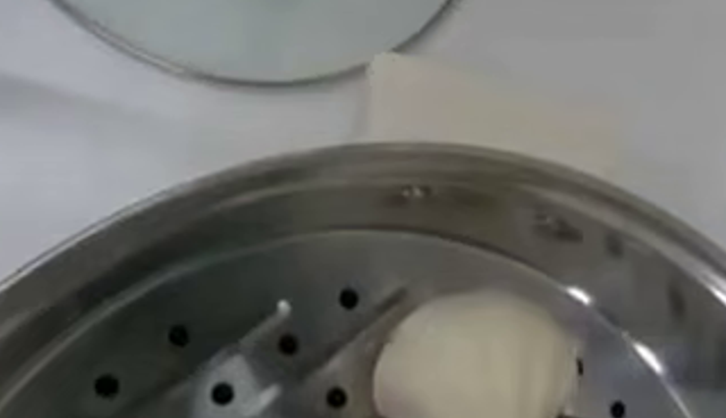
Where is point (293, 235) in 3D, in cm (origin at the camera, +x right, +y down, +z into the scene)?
(-2.2, 0.9, 24.9)

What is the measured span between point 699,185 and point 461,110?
0.304m

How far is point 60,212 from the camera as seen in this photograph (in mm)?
380

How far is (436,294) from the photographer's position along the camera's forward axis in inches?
10.03

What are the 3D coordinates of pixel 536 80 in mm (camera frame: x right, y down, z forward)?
(106, -78, 455)

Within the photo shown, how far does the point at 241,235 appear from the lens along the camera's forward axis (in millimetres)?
239

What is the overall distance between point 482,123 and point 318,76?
8.49 inches

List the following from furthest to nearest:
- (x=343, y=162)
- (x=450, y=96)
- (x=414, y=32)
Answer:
1. (x=414, y=32)
2. (x=450, y=96)
3. (x=343, y=162)

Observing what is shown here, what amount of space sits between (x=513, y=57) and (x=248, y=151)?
17.1 cm

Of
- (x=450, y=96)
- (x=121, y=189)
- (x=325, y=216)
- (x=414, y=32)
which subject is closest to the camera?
(x=450, y=96)

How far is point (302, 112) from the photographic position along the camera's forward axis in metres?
0.418

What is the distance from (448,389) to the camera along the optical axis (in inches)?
9.23

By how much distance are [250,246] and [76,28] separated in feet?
0.722

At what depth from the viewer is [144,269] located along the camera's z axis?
231mm

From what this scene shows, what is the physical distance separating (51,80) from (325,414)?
25.0cm

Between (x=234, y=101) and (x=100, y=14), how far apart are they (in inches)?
3.09

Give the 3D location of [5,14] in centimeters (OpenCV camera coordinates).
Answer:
(-17.7, -9.6, 40.0)

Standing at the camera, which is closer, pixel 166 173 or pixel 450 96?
pixel 450 96

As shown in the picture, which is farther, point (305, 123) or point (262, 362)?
point (305, 123)

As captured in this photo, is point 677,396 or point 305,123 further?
point 305,123

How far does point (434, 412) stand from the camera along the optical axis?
23.3cm

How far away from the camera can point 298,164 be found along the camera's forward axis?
0.597ft

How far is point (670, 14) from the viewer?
1.606 ft
